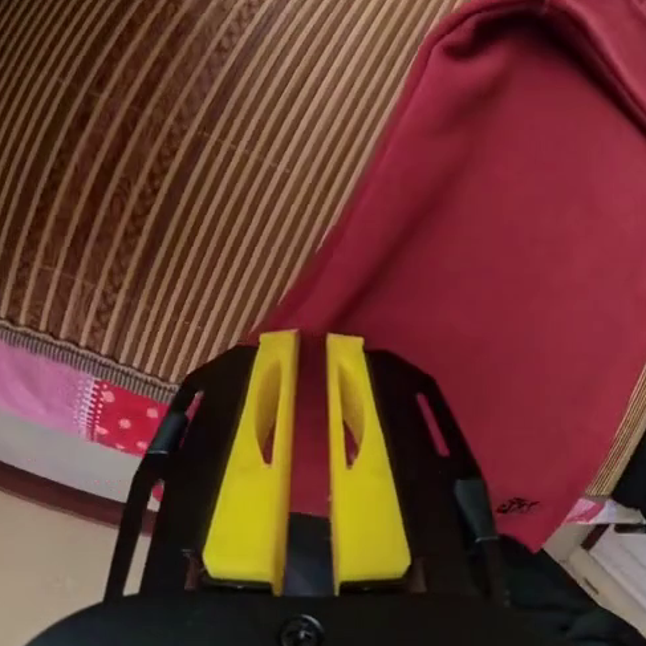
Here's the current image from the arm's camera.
Point (362, 227) or point (467, 356): which one is farther away from the camera?
point (467, 356)

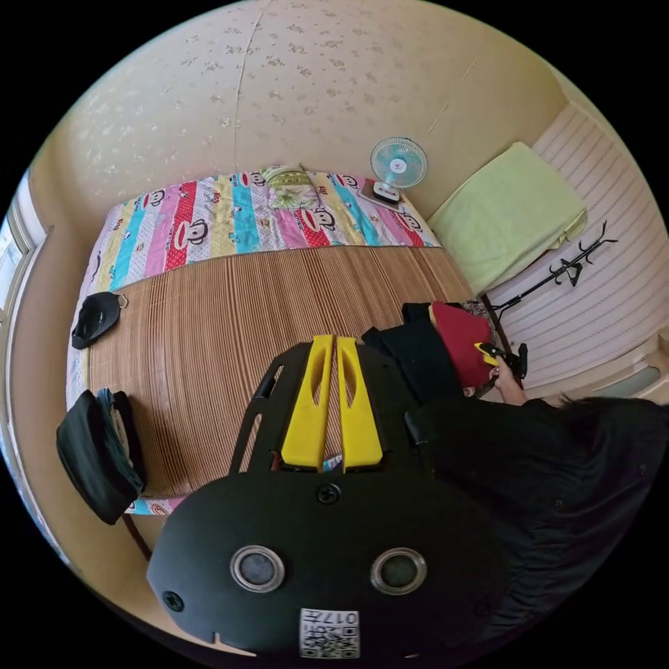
Point (345, 203) or point (173, 421): which one is farther away from the camera?
point (345, 203)

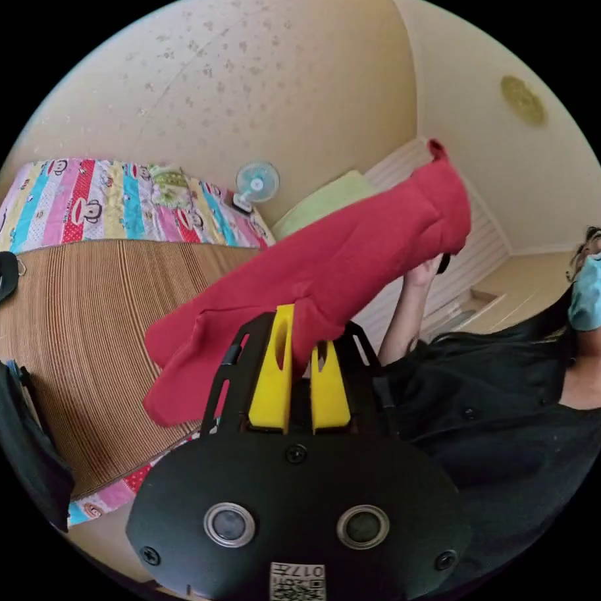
Point (459, 277) or point (178, 214): which one is farther away from the camera?
point (459, 277)

